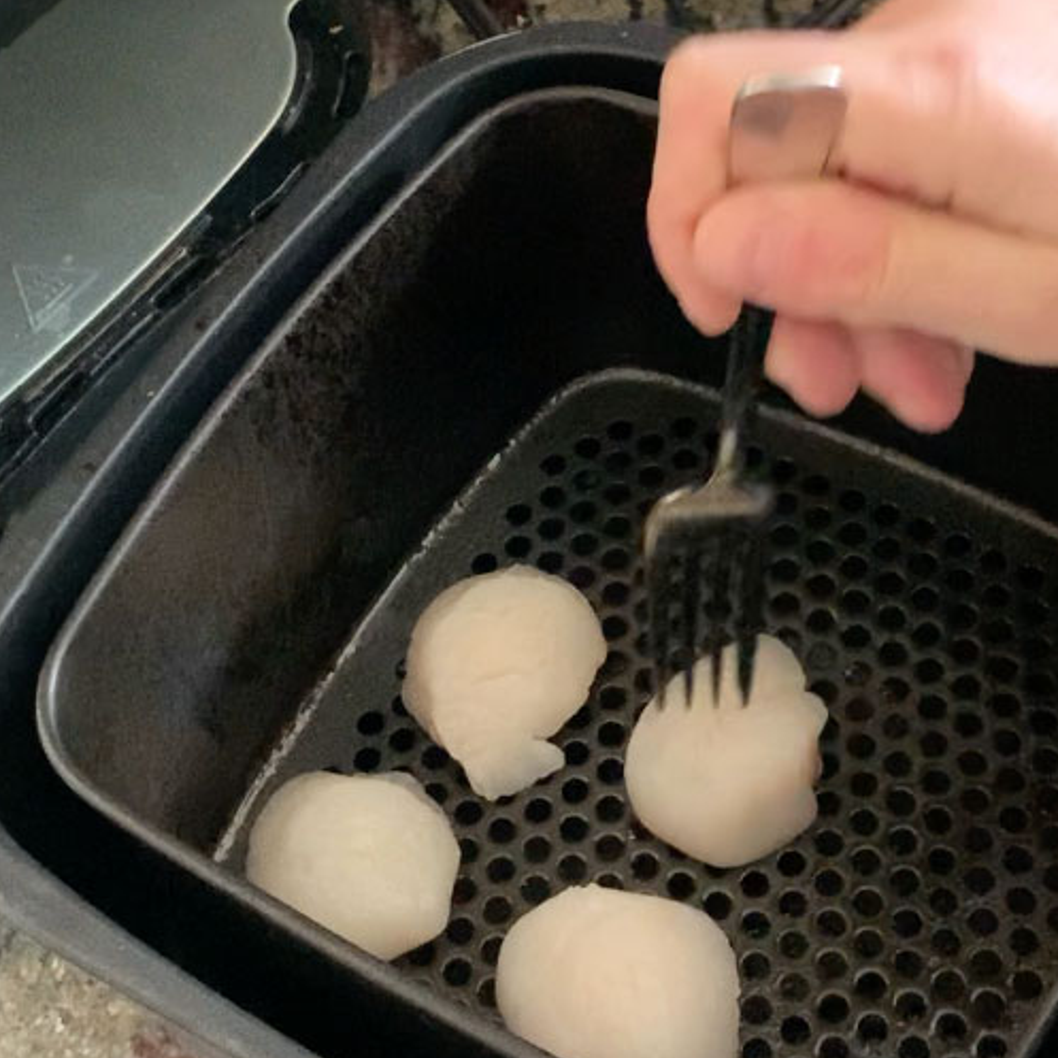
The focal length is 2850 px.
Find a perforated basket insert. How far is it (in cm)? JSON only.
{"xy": [910, 782], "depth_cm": 58.9}
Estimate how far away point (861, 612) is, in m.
0.62
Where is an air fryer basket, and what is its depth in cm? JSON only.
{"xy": [869, 586], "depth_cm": 62.2}
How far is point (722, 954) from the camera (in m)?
0.56
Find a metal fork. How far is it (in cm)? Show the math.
Pixel: (733, 501)
Opposite edges: (686, 697), (797, 75)
Apparent size = sqrt((797 - 686)^2 + (697 - 75)^2) = 632 px
Actual size: about 12.9 cm
Distance from the camera = focal length * actual size / apparent size = 2850 * 12.9 / 632 = 58.2 cm
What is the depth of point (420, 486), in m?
0.63
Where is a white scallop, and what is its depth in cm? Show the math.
Pixel: (626, 993)
Opposite edges: (511, 924), (733, 1056)
Apparent size = sqrt((733 - 511)^2 + (1056 - 924)^2) = 258 px
Actual size: about 5.0 cm
Distance from the camera = focal length * actual size / apparent size = 2850 * 5.0 / 258 = 55.2 cm
